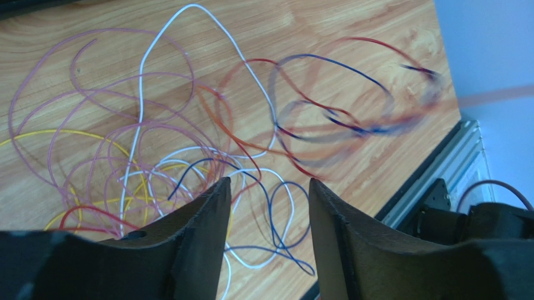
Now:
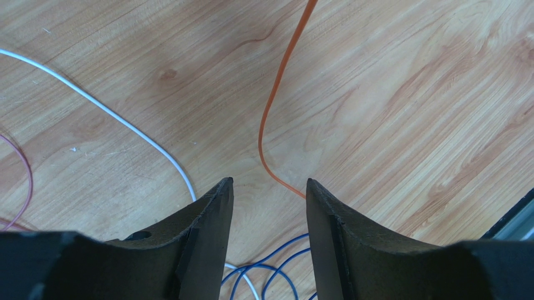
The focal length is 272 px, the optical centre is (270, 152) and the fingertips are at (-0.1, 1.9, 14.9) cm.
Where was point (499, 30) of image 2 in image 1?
[396, 81]
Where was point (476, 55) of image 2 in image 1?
[388, 91]
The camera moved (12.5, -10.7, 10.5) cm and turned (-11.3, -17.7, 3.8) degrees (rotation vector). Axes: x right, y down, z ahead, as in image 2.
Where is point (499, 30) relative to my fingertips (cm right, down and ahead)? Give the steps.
Same point in image 1: (396, 81)
Lens distortion: small
With the camera's turn undone = (396, 81) rotated by (11.3, 17.7, -3.8) degrees = (530, -22)
Shift in y = -22 − 30 = -52 px
Pixels from centre = -22 − 152 = -174 px
Depth = (focal length × move down − pixels from centre × move ahead) / shift = (272 × (-10.7) − (-174) × 10.5) / (-52) = (-2910.4 − (-1827)) / (-52) = -1083.4 / (-52) = 20.8 cm
Right of the camera ≈ 17.7 cm
Down from the camera ≈ -9.5 cm
From the fingertips = (right, down, depth) − fingertips = (17.7, -9.5, 20.8) − (-0.1, 1.9, 14.9) = (17.8, -11.4, 5.9) cm
Would the fingertips close on that exact spot? no
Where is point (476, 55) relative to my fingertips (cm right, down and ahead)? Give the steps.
Same point in image 1: (388, 91)
Lens distortion: small
With the camera's turn undone = (388, 91) rotated by (11.3, 17.7, -3.8) degrees = (516, -5)
Shift in y = -5 − 55 = -60 px
Pixels from centre = -5 − 152 = -157 px
Depth = (focal length × move down − pixels from centre × move ahead) / shift = (272 × (-10.7) − (-157) × 10.5) / (-60) = (-2910.4 − (-1648.5)) / (-60) = -1261.9 / (-60) = 21.0 cm
Right of the camera ≈ 16.1 cm
Down from the camera ≈ -7.7 cm
From the fingertips = (right, down, depth) − fingertips = (16.1, -7.7, 21.0) − (-0.1, 1.9, 14.9) = (16.2, -9.6, 6.1) cm
Would the fingertips close on that exact spot? no
